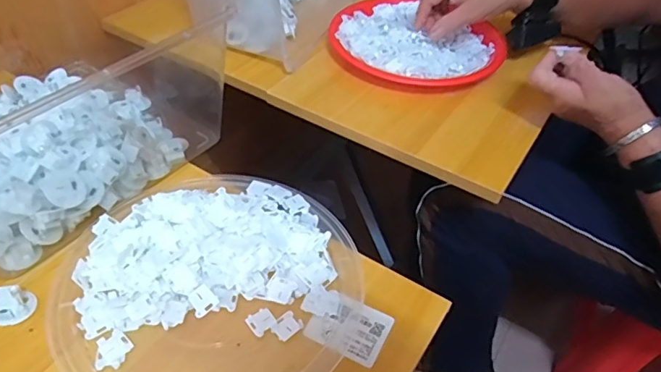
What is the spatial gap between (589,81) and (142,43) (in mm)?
533

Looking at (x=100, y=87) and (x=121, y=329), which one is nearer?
(x=121, y=329)

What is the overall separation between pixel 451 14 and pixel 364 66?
0.135m

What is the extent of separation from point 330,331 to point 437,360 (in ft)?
1.503

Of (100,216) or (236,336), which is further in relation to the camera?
(100,216)

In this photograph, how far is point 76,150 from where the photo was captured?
43.0 cm

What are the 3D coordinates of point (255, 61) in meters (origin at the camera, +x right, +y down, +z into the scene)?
(-0.095, -0.155, 0.651)

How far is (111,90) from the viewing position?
21.97 inches

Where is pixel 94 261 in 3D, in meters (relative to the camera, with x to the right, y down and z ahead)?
(-0.188, 0.060, 0.401)

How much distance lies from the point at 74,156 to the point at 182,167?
0.338ft

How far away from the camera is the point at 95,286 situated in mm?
390

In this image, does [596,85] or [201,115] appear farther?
[201,115]

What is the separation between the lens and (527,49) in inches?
27.12

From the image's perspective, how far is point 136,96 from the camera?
0.564 metres

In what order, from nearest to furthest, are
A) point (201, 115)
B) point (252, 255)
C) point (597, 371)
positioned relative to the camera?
point (252, 255) < point (201, 115) < point (597, 371)

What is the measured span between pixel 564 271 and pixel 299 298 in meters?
0.367

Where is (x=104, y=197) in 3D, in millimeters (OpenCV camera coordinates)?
(-198, 10, 445)

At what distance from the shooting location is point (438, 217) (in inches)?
24.55

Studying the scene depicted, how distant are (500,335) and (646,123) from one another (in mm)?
539

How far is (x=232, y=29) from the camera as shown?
649 mm

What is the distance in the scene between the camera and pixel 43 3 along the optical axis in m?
0.594

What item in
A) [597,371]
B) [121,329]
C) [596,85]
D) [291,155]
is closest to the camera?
[121,329]

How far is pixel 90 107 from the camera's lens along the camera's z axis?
0.510 m
